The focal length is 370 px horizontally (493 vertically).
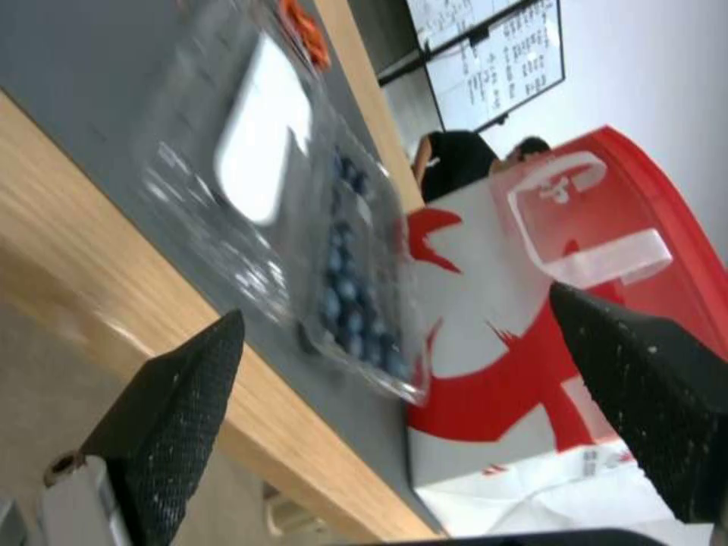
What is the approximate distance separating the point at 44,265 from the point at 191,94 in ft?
0.349

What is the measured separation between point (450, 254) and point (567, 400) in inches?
6.86

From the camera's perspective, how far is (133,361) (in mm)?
134

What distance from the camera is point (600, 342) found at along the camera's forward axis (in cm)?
9.5

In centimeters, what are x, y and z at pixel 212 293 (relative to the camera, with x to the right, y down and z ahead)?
(-7.0, 0.6, 17.3)

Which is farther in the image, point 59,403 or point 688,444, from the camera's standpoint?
point 59,403

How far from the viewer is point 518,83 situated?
8.717 feet

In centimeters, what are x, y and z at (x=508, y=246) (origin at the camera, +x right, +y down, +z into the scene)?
(15.8, -2.5, 40.2)

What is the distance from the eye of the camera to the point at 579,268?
0.304m

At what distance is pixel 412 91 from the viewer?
2.941m

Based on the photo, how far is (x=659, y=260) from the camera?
0.295 m

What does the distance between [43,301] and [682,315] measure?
1.291 feet

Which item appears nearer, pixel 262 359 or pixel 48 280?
pixel 48 280

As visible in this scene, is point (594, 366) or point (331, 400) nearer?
point (594, 366)

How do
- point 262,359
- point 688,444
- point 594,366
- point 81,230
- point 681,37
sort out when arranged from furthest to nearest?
point 681,37
point 262,359
point 81,230
point 594,366
point 688,444

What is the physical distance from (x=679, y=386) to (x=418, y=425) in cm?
30.7

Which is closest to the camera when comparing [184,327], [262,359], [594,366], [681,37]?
[594,366]

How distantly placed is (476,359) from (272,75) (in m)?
0.266

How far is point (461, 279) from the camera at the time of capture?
41.1 cm

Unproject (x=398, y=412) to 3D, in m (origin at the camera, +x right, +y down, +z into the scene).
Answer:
(0.035, 0.101, 0.366)

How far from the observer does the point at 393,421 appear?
34.8 cm

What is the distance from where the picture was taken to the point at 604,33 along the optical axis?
2455 millimetres

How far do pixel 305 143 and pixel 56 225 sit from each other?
6.15 inches
